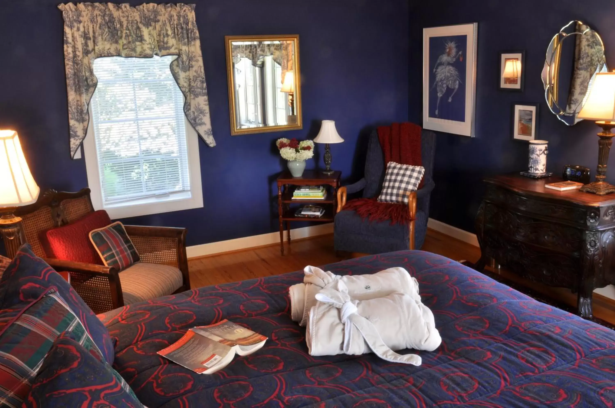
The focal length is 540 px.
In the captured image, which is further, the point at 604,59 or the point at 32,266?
the point at 604,59

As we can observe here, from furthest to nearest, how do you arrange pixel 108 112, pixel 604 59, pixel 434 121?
pixel 434 121, pixel 108 112, pixel 604 59

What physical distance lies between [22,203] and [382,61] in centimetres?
357

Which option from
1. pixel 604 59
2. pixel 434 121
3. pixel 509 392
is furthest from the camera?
pixel 434 121

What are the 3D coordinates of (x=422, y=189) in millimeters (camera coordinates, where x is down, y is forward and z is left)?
(-118, 4516, -956)

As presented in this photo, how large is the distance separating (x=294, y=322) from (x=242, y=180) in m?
2.86

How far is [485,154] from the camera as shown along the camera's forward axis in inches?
184

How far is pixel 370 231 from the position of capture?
4.33 metres

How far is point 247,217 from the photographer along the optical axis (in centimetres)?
504

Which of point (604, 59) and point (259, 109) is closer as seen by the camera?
point (604, 59)

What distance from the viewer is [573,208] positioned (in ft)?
11.0

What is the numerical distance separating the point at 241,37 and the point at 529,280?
120 inches

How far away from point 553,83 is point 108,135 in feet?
11.3

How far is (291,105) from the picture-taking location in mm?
4949

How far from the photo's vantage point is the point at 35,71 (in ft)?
13.2

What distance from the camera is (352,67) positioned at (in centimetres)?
515

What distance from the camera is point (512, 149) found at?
14.4 ft

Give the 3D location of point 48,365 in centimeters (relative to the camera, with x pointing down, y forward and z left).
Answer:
(41, 137, 66)

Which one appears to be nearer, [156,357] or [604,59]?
[156,357]

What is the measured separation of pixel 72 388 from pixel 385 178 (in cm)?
377

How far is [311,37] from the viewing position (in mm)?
4926

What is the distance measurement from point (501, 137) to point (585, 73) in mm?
923

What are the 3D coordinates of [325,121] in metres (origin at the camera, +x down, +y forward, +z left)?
(-0.74, 4.84, -0.16)
